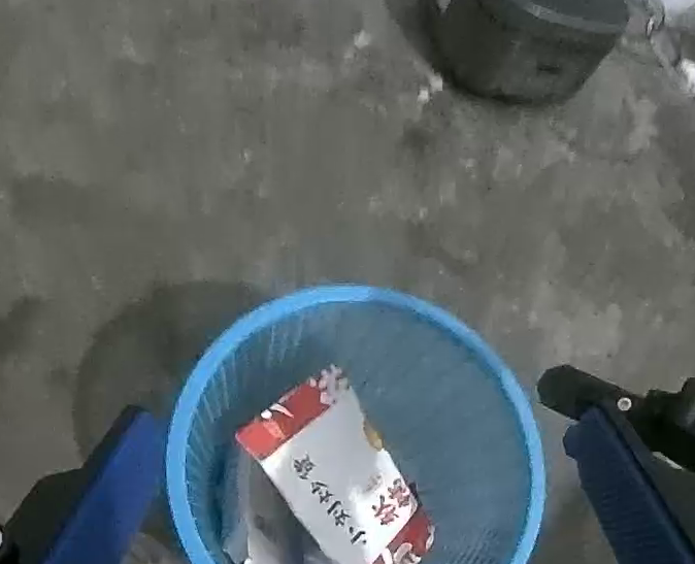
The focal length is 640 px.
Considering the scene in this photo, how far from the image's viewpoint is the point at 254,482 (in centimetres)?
43.5

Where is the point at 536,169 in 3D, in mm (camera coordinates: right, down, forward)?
(258, -153, 831)

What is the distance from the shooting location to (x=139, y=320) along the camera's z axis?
613 mm

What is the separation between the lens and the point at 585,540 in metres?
0.625

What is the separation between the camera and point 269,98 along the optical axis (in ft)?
2.518

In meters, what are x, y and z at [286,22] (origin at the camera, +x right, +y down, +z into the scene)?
(-0.088, -0.363, 0.835)

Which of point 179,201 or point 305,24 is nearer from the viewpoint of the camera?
point 179,201

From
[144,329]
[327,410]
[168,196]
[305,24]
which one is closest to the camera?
[327,410]

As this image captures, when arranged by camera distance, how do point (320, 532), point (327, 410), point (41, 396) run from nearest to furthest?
point (320, 532), point (327, 410), point (41, 396)

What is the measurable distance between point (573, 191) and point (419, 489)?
1.600 ft

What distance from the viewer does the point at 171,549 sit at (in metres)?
0.530

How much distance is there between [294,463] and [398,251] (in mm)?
343

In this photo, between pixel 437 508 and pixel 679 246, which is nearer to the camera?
pixel 437 508

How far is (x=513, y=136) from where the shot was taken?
84.7 cm

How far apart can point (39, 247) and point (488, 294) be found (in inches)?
19.86

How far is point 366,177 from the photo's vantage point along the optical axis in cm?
75.2

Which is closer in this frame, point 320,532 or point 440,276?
point 320,532

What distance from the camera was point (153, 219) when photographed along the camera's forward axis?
2.175 ft

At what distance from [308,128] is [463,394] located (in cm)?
42.1

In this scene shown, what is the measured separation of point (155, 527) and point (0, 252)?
0.325 meters

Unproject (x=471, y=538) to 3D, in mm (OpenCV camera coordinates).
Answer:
(92, 195, 445)

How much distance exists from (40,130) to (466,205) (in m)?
0.526

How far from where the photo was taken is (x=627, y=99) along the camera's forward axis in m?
0.962
